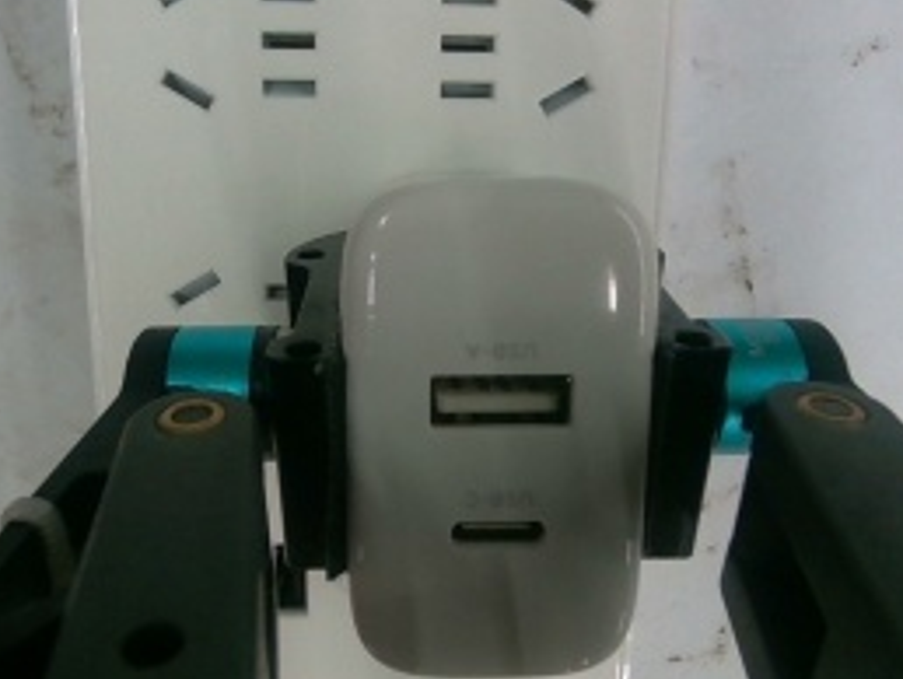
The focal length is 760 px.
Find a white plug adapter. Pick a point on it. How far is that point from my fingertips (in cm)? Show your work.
Where the fingertips would meet: at (465, 379), depth ≈ 11.2 cm
White plug adapter: at (502, 267), depth ≈ 6.0 cm
Forward = object depth - fingertip depth = 6.0 - 11.2 = -5.2 cm
Right of the fingertips ≈ -0.1 cm
Down from the fingertips ≈ -1.2 cm
Distance = sqrt(forward^2 + right^2 + down^2) = sqrt((-5.2)^2 + (-0.1)^2 + (-1.2)^2) = 5.3 cm
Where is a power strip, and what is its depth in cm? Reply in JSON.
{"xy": [327, 57], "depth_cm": 10.7}
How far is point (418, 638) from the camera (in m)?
0.07
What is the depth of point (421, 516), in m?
0.06
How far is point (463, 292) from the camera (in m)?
0.06
